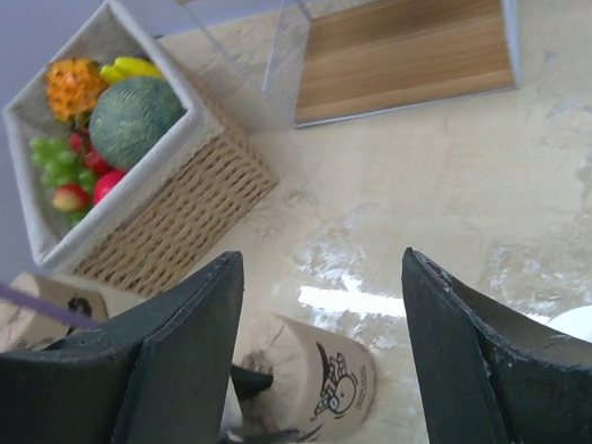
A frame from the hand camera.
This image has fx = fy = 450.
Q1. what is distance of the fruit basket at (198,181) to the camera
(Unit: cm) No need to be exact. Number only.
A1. 53

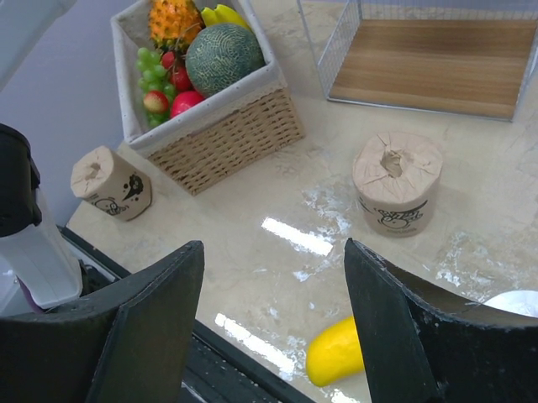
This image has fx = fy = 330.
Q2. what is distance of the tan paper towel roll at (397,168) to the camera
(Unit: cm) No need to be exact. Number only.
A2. 40

